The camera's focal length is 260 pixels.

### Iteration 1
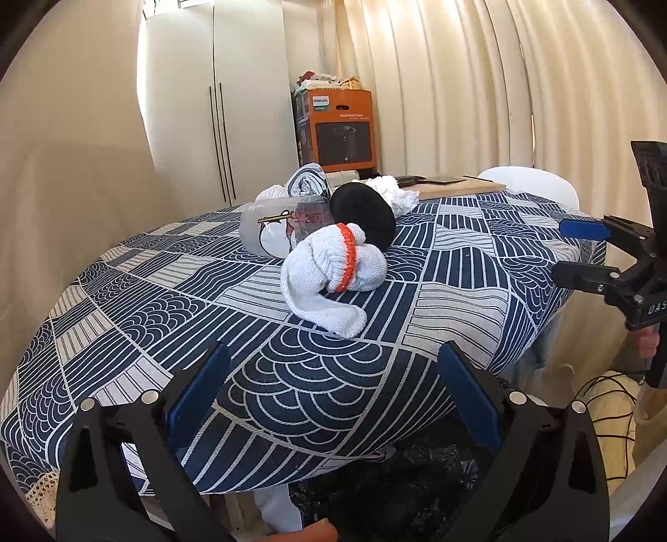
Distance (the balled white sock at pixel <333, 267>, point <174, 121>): 165.9cm.
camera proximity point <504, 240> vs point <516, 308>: Point <516, 308>.
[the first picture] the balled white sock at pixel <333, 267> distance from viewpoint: 16.5cm.

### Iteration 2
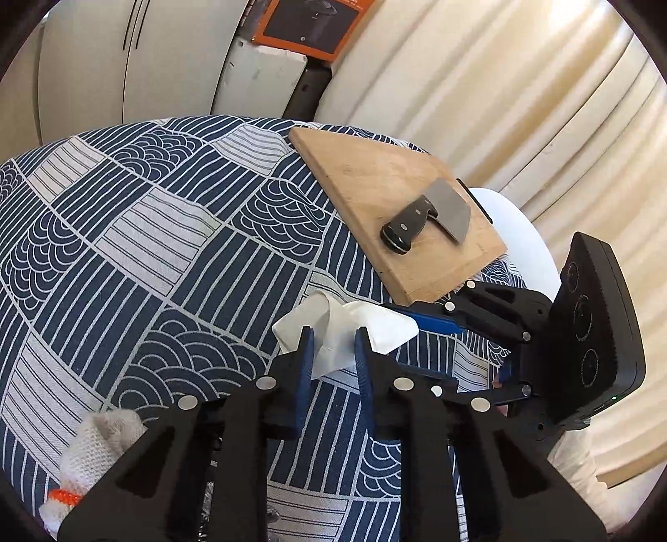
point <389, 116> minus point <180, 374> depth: 74.2cm.

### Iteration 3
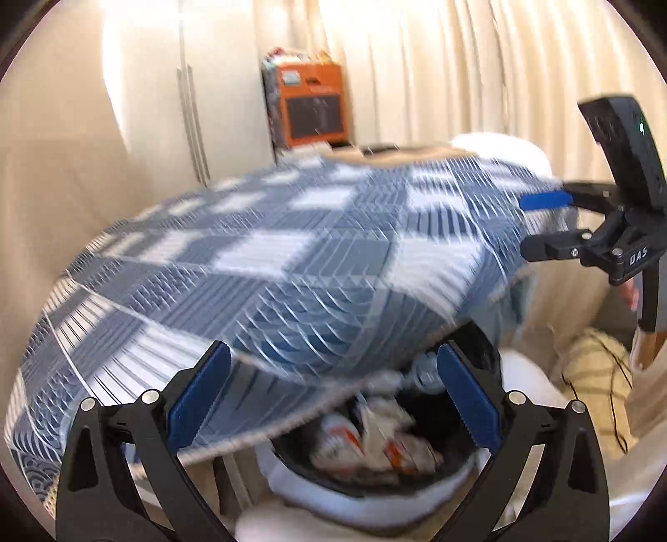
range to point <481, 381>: 7.5cm.
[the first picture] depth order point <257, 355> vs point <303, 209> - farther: Point <303, 209>.
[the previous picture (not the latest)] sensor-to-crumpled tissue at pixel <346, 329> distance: 12.7cm.
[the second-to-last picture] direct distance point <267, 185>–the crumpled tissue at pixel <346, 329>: 15.8cm.
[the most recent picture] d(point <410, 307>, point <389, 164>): 39.9cm.
